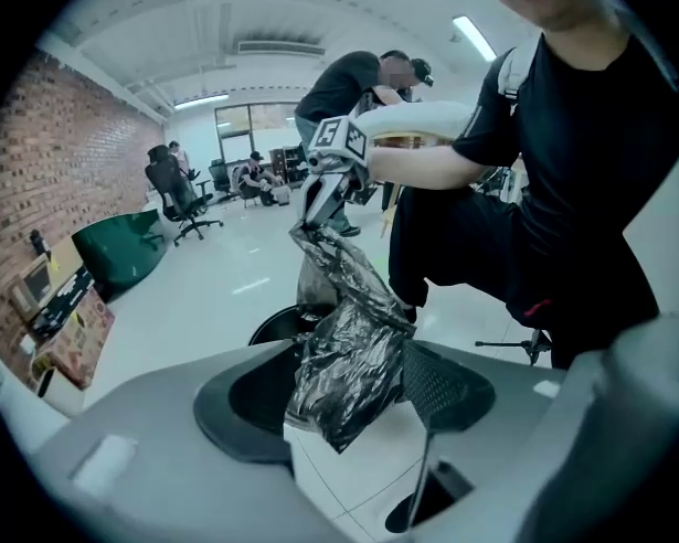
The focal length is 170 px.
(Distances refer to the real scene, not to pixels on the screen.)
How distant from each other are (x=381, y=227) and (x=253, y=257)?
43.09 inches

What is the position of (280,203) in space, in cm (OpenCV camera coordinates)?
(-94.0, -107.5, 245.8)

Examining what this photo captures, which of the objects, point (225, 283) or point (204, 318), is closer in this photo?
point (204, 318)

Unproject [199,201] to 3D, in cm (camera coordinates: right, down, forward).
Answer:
(-161.3, -77.7, 149.4)

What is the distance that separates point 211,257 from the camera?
1236 millimetres

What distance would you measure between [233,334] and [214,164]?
416.6 cm

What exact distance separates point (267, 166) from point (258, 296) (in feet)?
11.53

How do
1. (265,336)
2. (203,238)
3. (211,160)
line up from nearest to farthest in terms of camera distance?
(265,336)
(203,238)
(211,160)

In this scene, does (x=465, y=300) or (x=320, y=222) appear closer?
(x=320, y=222)

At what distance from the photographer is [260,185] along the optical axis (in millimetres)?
2255

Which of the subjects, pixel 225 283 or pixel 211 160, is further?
pixel 211 160

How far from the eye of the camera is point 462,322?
2.003ft

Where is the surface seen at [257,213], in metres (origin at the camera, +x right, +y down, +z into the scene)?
(-1.173, -0.817, 2.171)

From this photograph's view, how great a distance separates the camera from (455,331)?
1.916 feet

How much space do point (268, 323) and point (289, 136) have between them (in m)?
4.73

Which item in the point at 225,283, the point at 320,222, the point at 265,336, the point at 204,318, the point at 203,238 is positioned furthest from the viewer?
the point at 203,238

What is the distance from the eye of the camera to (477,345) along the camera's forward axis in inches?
20.18

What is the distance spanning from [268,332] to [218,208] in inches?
147.80

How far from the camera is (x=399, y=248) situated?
1.580 ft

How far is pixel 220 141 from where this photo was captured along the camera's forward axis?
105.84 inches

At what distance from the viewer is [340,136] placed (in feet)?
0.69

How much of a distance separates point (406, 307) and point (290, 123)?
15.885 ft

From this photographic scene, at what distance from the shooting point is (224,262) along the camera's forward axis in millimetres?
1165
